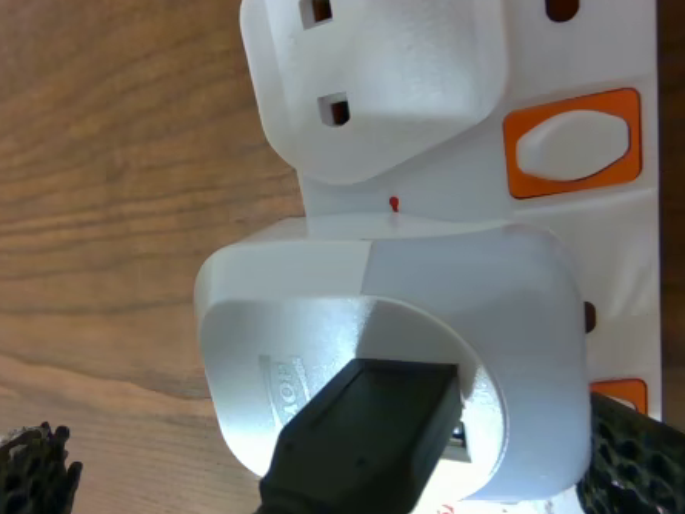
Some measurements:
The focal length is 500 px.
**Question:** my fingertips and the plug near x=380, y=66, less than 0.1 meters apart?
**Answer:** yes

